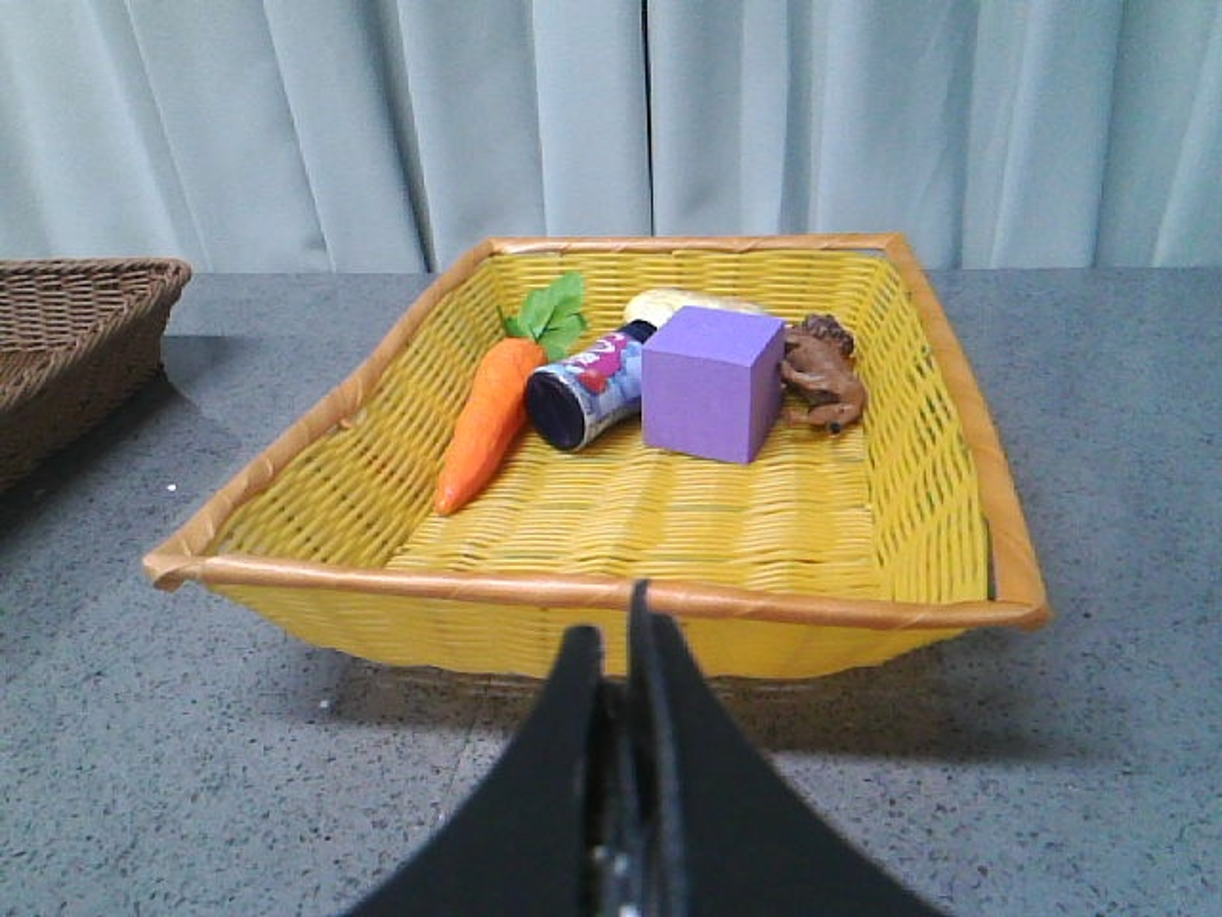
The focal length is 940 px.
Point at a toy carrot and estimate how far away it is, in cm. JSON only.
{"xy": [485, 419], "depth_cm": 49.2}
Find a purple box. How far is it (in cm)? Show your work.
Location: (711, 383)
Endpoints: (705, 456), (718, 308)
Span in the image = √((718 − 705)² + (456 − 308)²) = 149 px
Actual span ≈ 8.2 cm
Distance = focal length × actual span ÷ span in the image = 940 × 8.2 ÷ 149 = 51.7 cm
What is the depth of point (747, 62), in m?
0.69
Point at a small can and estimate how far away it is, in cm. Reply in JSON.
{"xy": [590, 383], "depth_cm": 49.5}
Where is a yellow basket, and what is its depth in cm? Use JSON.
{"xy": [575, 598], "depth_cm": 29.4}
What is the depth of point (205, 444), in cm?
55.8
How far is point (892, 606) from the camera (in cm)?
28.6
